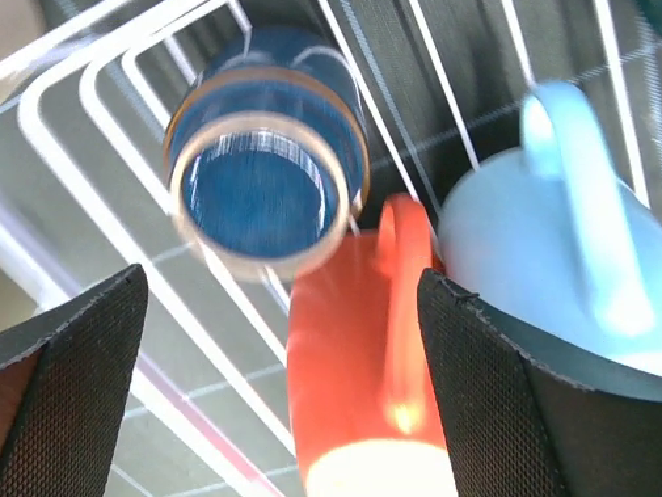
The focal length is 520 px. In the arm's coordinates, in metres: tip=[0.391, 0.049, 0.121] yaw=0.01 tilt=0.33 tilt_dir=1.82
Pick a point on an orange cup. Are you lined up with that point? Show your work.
Orange cup: at (374, 464)
Where the gripper would land: (282, 269)
Error right in the picture ≈ 0.032 m
Error up in the picture ≈ -0.063 m
Picture right, in the arm's axes = (cos(yaw), sin(yaw)) = (cos(0.01), sin(0.01)) = (1.000, 0.010)
Picture up, in the arm's axes = (-sin(yaw), cos(yaw)) = (-0.010, 1.000)
Move = error right × picture right + error up × picture up = 0.032 × (1.000, 0.010) + (-0.063) × (-0.010, 1.000) = (0.033, -0.063) m
Target = tip + move = (0.391, 0.049) + (0.033, -0.063) = (0.424, -0.014) m
Distance to move = √(0.033² + (-0.063)²) = 0.071 m
Lined up (within 0.02 m)? 0.071 ≥ 0.02, so no
